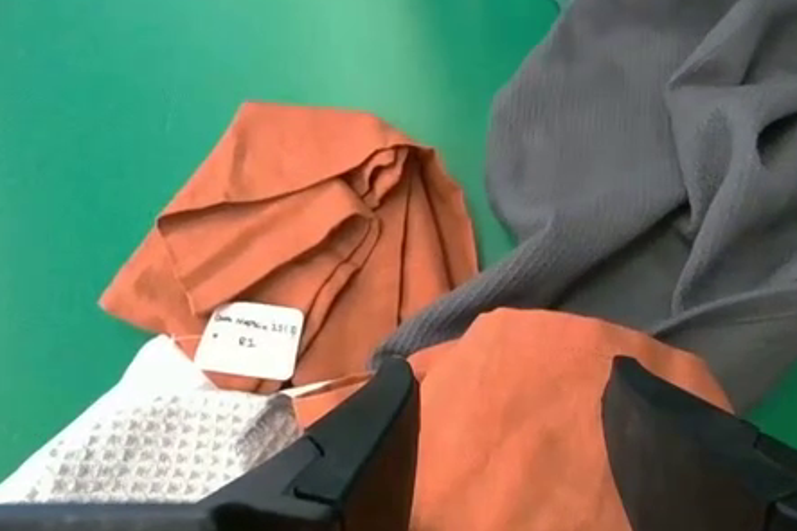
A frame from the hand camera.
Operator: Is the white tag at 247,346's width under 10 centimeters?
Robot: Yes
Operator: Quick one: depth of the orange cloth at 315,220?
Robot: It's about 29 centimeters away.
